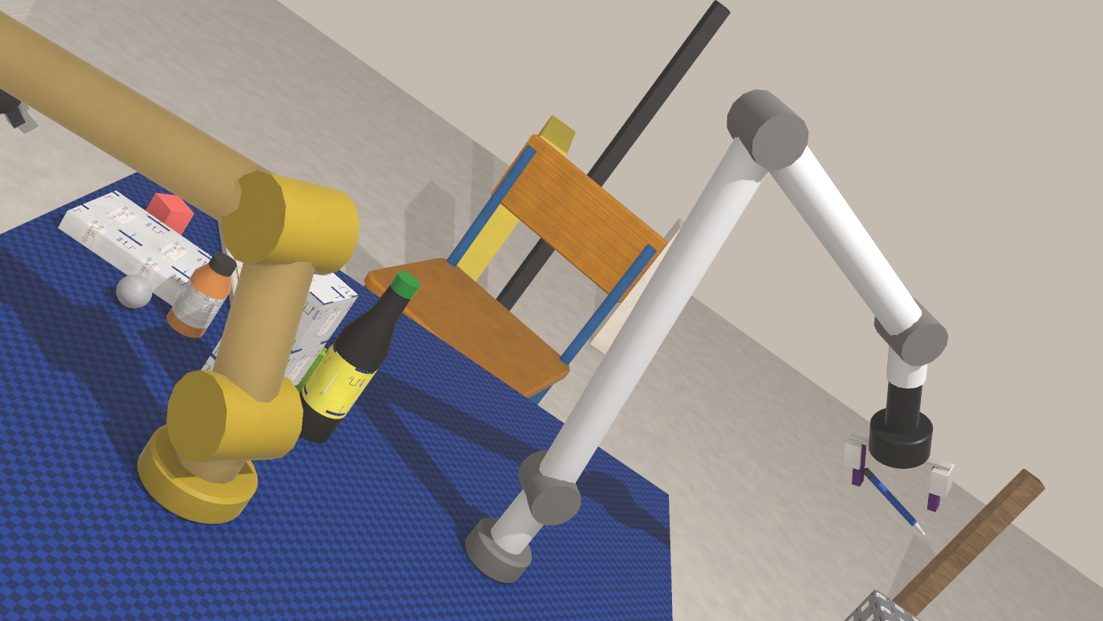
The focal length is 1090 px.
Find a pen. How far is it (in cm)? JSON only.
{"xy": [892, 499], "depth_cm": 145.3}
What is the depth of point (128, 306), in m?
1.275
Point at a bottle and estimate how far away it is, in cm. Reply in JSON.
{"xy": [202, 296], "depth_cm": 129.2}
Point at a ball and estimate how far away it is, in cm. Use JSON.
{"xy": [134, 291], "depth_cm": 126.6}
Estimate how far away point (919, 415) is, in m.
1.364
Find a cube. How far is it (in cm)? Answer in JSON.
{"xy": [170, 211], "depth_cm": 145.8}
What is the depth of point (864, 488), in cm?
504.5
